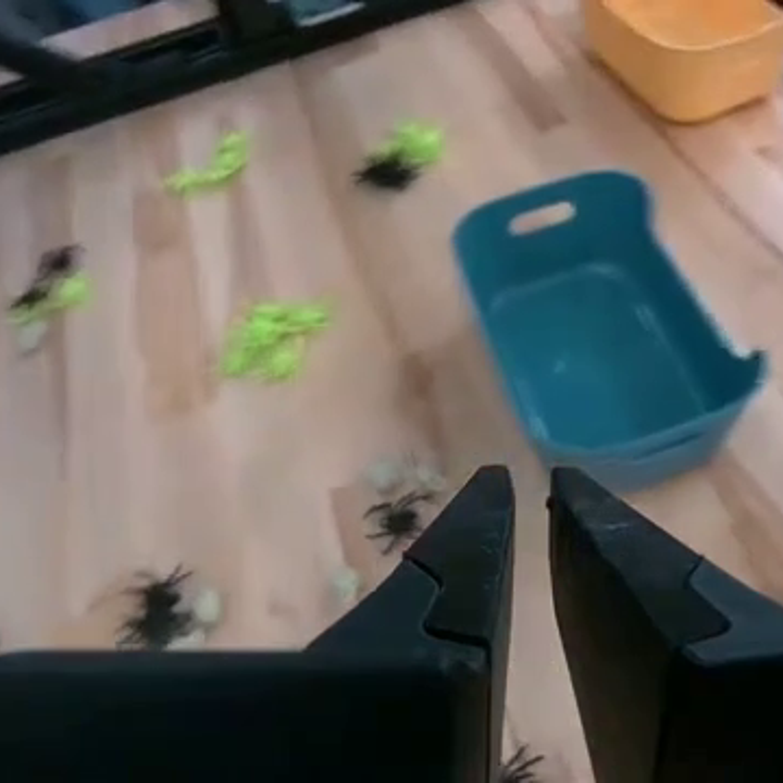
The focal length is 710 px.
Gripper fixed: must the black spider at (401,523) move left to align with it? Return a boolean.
false

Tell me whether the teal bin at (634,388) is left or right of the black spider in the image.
right

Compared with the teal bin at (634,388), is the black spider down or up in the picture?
down

